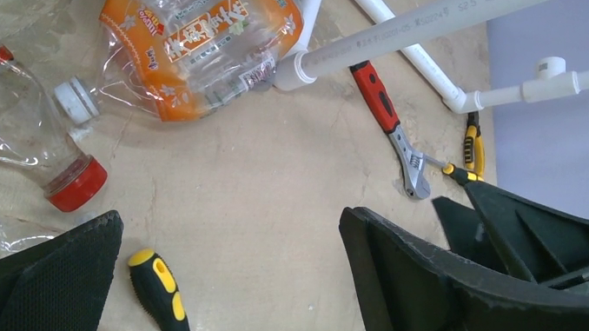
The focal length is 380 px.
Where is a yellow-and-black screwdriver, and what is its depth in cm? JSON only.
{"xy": [162, 296], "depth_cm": 28.3}
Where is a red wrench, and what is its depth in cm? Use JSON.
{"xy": [393, 127], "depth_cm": 52.1}
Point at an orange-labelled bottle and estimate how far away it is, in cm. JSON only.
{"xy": [197, 27], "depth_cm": 29.4}
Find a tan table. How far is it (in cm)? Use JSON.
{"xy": [258, 192], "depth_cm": 38.4}
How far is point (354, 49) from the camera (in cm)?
32.0
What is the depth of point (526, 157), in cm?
77.6
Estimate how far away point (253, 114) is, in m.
0.391
